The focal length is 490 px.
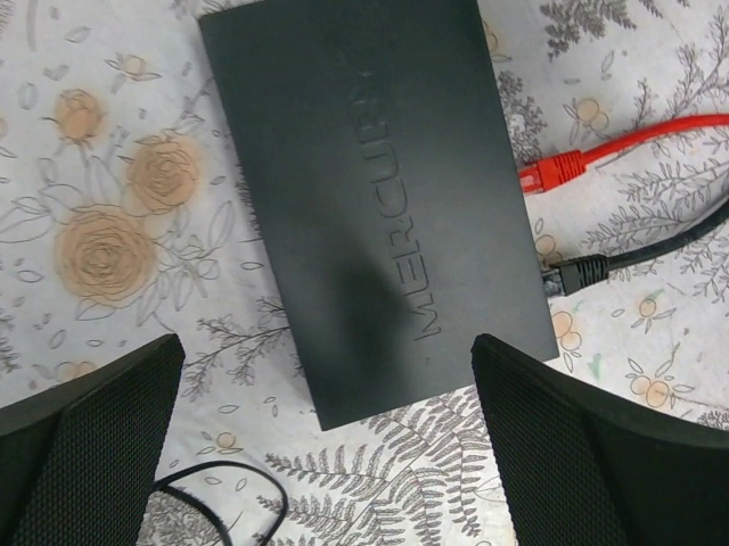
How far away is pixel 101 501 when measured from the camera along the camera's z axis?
93mm

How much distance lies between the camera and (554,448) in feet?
0.319

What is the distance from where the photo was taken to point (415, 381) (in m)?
0.191

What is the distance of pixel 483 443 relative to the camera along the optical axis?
225 millimetres

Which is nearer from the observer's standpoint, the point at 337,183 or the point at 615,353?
the point at 337,183

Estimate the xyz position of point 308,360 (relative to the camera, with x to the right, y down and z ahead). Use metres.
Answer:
(-0.022, 0.033, 0.184)

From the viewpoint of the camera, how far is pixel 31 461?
0.071 meters

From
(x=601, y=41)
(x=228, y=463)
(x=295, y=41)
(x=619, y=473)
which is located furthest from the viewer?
(x=601, y=41)

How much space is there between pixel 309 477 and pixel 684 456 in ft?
0.585

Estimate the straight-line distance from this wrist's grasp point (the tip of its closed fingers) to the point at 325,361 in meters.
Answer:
0.039

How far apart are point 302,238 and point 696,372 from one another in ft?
0.650

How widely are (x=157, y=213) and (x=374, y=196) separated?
0.088 m

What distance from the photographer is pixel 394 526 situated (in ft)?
0.730

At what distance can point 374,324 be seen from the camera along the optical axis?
186 mm

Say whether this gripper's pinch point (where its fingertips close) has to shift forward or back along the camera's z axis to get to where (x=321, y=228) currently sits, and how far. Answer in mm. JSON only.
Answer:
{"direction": "forward", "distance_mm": 32}

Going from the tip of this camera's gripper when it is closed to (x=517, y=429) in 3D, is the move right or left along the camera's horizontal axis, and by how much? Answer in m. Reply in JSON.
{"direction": "right", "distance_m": 0.046}

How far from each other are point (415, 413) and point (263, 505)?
78mm

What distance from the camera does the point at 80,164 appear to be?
0.188 metres

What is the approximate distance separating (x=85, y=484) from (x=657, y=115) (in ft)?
0.823

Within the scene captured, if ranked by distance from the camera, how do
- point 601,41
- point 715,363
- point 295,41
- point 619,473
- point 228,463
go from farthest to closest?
1. point 715,363
2. point 601,41
3. point 228,463
4. point 295,41
5. point 619,473

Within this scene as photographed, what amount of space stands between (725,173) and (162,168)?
24.8 centimetres

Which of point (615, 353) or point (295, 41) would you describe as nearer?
point (295, 41)

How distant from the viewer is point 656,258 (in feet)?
0.752

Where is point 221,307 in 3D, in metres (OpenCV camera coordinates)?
(-0.060, 0.015, 0.202)

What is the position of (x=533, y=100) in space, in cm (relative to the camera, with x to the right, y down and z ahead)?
(7.2, -7.4, 21.4)

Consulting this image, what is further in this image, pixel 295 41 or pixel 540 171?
pixel 540 171

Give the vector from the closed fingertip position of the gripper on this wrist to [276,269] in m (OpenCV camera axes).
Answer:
(-0.022, -0.022, 0.031)
